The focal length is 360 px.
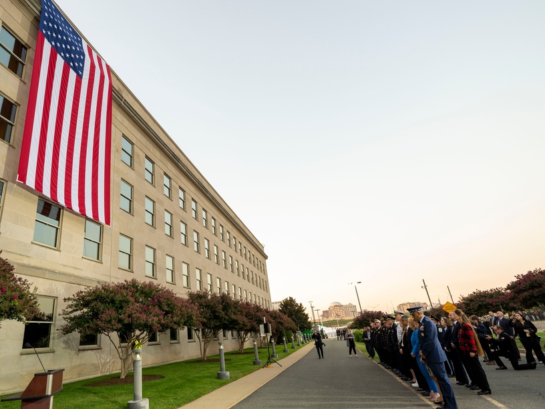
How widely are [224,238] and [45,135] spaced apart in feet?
94.6

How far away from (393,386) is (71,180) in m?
15.8

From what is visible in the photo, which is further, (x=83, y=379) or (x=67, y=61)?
(x=67, y=61)

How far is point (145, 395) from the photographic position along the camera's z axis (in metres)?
10.8

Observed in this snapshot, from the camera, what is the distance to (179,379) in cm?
1455

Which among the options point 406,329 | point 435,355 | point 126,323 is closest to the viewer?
point 435,355

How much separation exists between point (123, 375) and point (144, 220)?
11.4 metres

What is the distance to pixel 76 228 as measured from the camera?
17.3 metres

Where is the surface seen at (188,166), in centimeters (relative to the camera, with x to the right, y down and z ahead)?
(-841, -374, 3505)

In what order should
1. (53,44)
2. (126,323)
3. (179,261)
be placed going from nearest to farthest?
(126,323)
(53,44)
(179,261)

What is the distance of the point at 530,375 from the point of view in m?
10.3

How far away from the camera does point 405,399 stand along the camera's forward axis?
8452 millimetres

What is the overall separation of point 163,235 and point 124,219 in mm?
4772

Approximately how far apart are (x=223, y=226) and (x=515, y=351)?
34.8m

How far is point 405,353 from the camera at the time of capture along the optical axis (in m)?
11.1

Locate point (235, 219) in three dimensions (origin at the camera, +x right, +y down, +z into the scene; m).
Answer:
(-5.15, 2.06, 48.86)

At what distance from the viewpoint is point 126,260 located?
70.3ft

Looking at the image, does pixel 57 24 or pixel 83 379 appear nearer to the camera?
pixel 83 379

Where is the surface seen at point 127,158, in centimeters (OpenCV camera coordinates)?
(-998, -318, 2419)

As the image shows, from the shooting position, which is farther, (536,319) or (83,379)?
(536,319)

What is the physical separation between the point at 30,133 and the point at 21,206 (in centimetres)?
303

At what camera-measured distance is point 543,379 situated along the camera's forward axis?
9398 mm

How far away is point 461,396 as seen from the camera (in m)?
8.48
